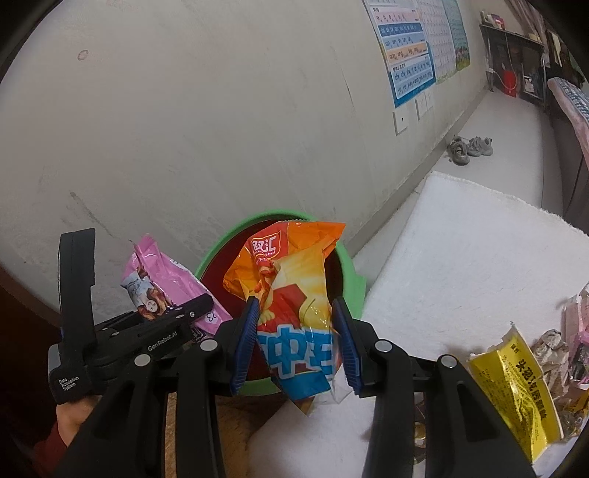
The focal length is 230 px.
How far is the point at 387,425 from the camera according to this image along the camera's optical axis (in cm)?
4.2

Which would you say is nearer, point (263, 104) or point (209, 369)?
point (209, 369)

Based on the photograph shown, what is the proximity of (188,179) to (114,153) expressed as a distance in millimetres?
144

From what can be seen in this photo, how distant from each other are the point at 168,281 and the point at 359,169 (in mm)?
565

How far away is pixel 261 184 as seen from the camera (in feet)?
1.46

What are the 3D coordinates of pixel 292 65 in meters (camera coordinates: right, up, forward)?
(-0.007, 0.359, 0.336)

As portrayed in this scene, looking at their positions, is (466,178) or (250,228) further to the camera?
(466,178)

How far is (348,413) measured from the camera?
168 mm

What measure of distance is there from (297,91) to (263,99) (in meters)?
0.08

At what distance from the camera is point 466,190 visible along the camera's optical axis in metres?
0.24

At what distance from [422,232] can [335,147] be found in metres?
0.35

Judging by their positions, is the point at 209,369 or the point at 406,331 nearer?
the point at 209,369

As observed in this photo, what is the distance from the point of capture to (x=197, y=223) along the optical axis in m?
0.40

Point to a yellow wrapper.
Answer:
(515, 382)

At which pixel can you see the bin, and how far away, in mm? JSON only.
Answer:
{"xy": [353, 279], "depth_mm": 228}

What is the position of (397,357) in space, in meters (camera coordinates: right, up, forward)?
(0.037, -0.040, 0.069)

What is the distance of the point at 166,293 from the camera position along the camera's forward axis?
194mm

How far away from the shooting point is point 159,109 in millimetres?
256

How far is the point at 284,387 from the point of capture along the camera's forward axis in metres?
0.10

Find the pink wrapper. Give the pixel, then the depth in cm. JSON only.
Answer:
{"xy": [166, 276], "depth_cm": 20.5}
